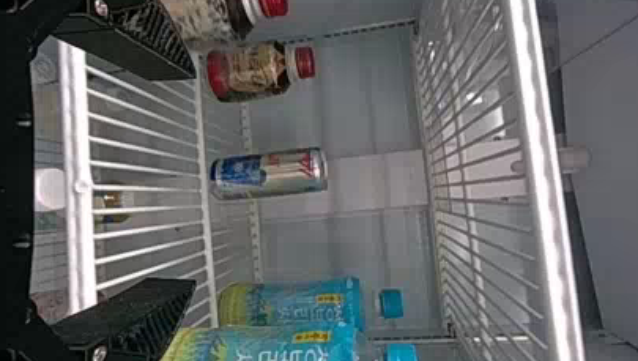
d(the spot at pixel column 241, row 320, the spot at pixel column 539, row 112) (cm): 33.6
estimated depth of the spot at pixel column 5, row 240 (cm): 7.7
depth separation the spot at pixel column 539, row 112 to the spot at pixel column 241, row 320 (cm): 19.2
sensor-to-spot at pixel column 221, row 320 distance (cm): 37.7
the spot at pixel column 374, row 177 depth (from camera) (cm): 52.5
the spot at pixel column 268, row 65 z-depth (cm): 39.8
